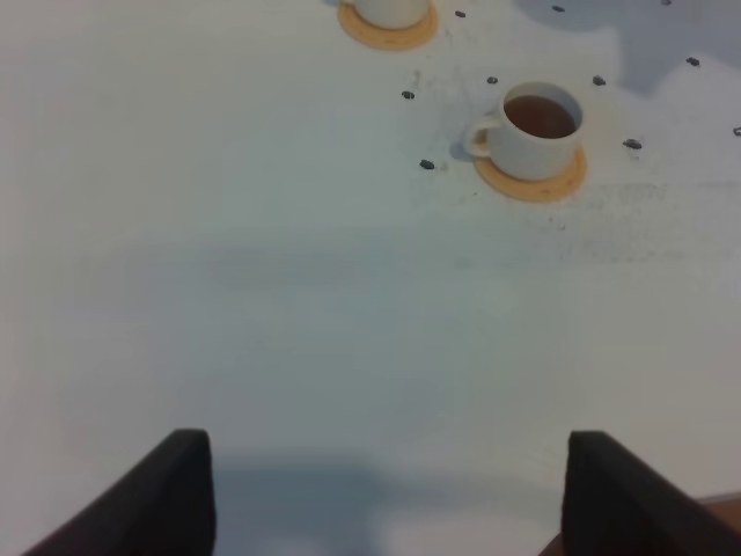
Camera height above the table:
0.324 metres
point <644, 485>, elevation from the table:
0.230 metres
